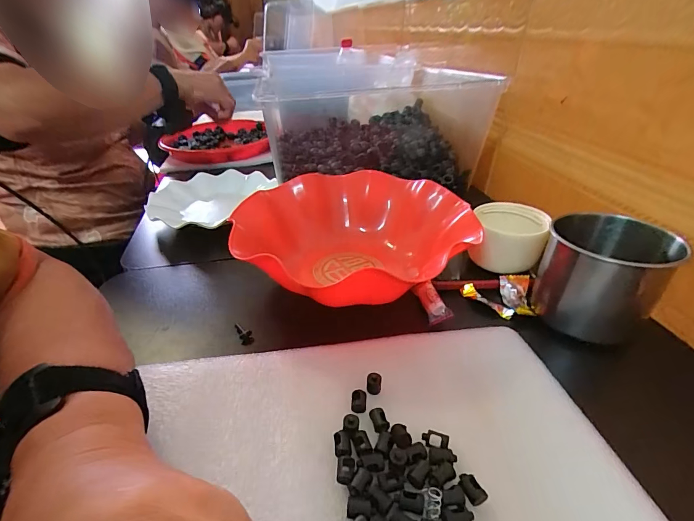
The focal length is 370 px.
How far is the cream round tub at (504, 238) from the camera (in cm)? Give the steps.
Endpoints: (468, 250), (543, 249)
Physical size: about 7.2 cm
Size in pixels = sqrt((543 - 468)^2 + (250 - 249)^2) = 75 px
Depth = focal length * physical size / size in pixels = 370 * 7.2 / 75 = 35.5 cm
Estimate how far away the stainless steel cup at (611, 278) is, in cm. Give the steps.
Endpoints: (553, 220), (684, 264)
Physical size: about 11.0 cm
Size in pixels = sqrt((684 - 553)^2 + (264 - 220)^2) = 138 px
Depth = focal length * physical size / size in pixels = 370 * 11.0 / 138 = 29.5 cm
